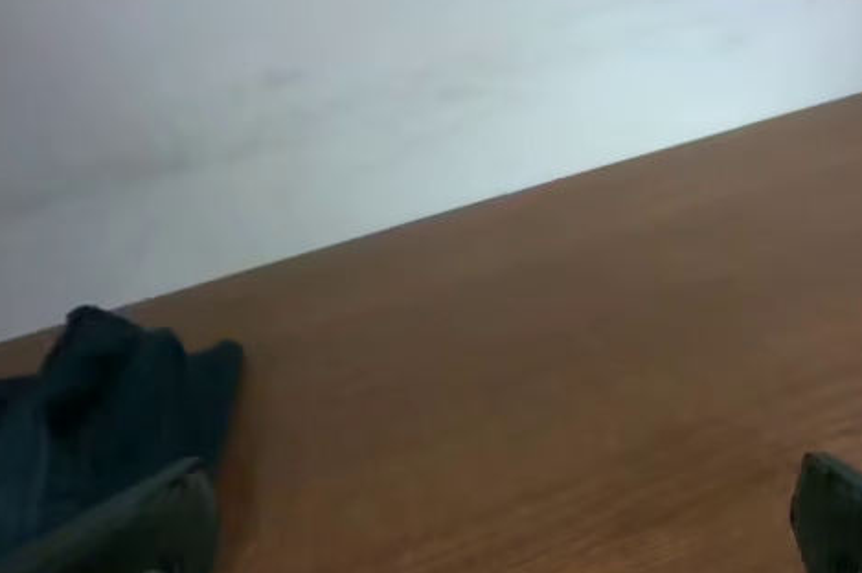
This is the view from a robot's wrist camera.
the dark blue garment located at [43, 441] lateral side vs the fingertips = left
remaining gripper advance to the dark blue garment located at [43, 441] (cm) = 13.9
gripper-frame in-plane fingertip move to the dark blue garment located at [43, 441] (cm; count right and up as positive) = [-21.3, -11.5]
